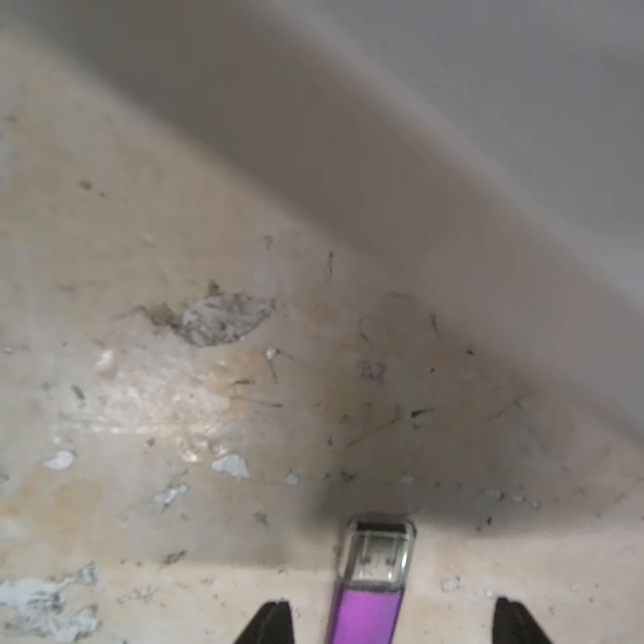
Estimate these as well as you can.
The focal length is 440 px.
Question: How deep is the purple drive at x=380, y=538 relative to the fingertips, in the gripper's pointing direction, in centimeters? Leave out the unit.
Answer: 1.3

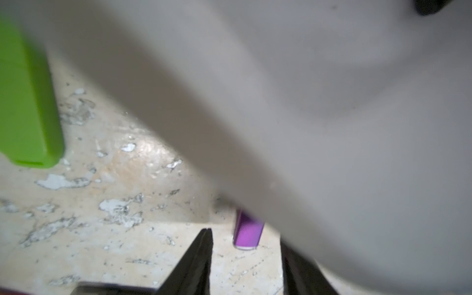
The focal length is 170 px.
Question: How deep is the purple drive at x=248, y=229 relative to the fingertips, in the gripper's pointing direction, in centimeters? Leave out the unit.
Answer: 0.7

